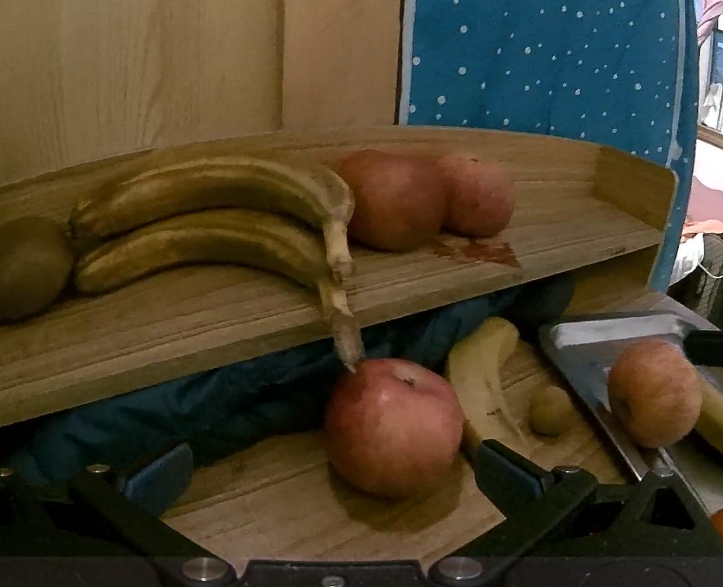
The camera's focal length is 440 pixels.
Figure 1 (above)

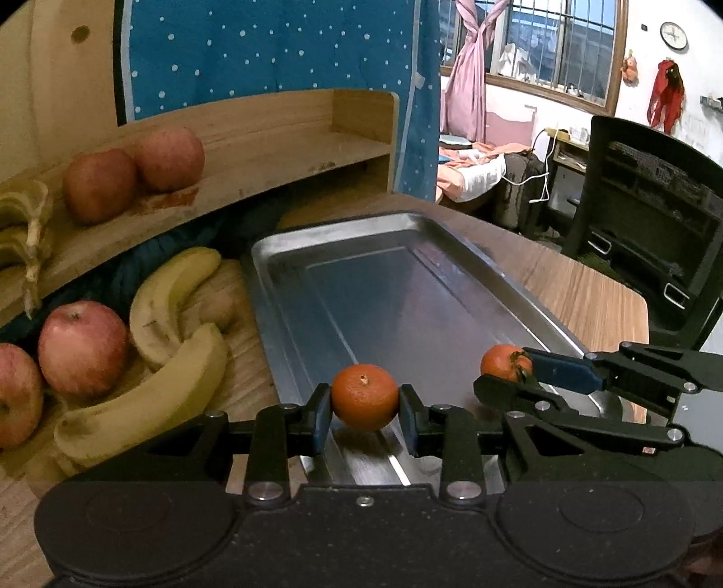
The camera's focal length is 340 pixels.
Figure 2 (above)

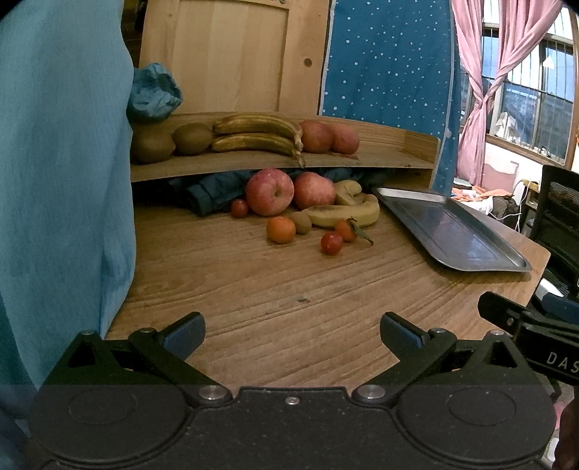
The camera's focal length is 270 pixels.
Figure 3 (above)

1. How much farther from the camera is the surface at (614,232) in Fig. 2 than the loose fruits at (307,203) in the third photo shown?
280 mm
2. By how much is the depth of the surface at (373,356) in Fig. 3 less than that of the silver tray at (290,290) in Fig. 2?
89 mm
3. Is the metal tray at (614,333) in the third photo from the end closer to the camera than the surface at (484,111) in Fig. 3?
yes
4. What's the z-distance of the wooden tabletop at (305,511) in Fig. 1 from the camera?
181 mm
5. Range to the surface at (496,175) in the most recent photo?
1992 mm
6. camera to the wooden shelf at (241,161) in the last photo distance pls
375 mm
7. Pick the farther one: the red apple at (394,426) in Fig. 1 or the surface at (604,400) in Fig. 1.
the surface at (604,400) in Fig. 1
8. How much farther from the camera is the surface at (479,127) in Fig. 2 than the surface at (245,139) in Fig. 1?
1867 mm
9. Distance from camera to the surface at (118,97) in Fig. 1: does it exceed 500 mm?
no
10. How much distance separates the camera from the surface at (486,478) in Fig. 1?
122 mm
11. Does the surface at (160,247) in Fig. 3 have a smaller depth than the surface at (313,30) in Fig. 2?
yes
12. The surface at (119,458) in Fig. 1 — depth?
155 mm
